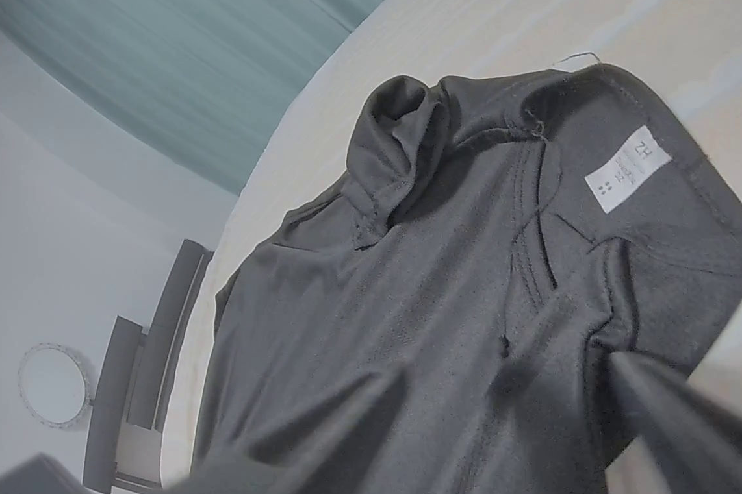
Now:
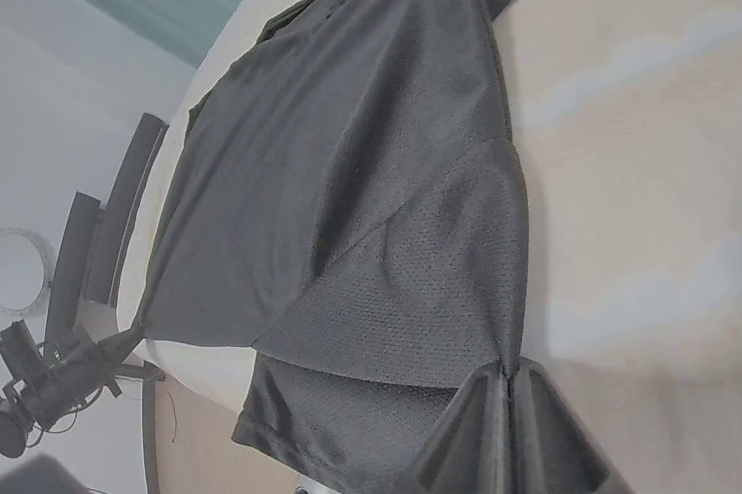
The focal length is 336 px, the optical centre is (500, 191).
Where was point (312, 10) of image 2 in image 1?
[337, 215]
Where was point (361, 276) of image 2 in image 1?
out of view
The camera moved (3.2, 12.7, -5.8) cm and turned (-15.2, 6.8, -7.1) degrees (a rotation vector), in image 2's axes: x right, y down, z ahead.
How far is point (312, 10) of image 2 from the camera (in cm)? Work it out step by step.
In image 1: (337, 215)
Lens distortion: too large to triangulate
Depth by eye ~ 30.2 cm
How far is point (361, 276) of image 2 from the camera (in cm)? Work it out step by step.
In image 1: out of view, so can't triangulate
Depth by eye ~ 12.3 cm
